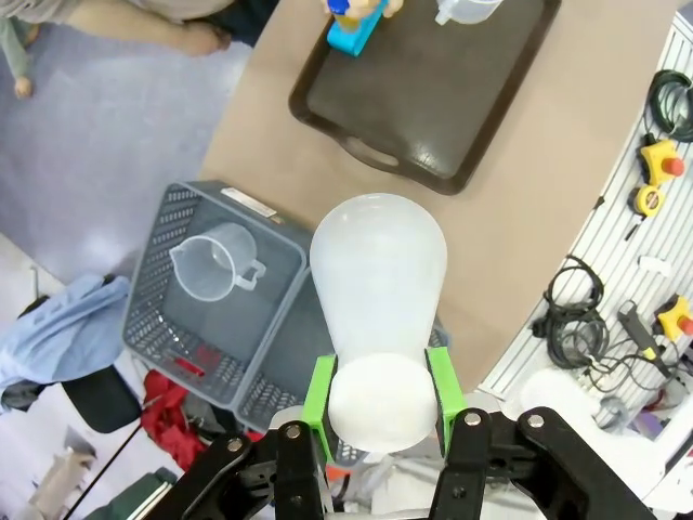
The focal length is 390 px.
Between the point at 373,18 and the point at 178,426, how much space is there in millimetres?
1775

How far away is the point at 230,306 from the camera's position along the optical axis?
663 millimetres

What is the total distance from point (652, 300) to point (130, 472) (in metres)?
2.913

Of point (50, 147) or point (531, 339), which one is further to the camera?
point (50, 147)

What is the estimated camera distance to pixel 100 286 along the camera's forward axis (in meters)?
1.439

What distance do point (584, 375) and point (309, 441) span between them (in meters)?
0.840

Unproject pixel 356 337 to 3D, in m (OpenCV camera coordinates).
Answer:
(0.003, 0.025, 0.136)

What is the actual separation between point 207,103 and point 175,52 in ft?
0.936

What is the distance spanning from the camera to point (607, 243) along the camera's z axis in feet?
2.298

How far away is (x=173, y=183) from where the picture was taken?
18.93 inches

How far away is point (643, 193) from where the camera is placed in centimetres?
62.1

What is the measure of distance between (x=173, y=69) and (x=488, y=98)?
1.385m

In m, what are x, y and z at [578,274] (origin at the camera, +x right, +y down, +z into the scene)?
(0.478, 0.018, 0.726)

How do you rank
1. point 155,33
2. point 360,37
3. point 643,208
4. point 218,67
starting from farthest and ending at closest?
1. point 218,67
2. point 643,208
3. point 155,33
4. point 360,37

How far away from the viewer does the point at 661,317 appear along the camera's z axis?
695 mm

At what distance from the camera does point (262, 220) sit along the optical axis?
0.508m

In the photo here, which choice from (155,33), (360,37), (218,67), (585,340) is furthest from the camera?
(218,67)

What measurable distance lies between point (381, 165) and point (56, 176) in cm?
189.0

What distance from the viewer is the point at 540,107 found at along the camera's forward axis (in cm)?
52.1

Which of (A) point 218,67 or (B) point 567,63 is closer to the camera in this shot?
(B) point 567,63

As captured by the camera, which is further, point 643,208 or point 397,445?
point 643,208

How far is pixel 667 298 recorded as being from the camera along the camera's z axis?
0.714 m

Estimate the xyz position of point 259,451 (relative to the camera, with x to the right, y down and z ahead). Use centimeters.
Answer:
(-2.5, 5.2, 10.0)
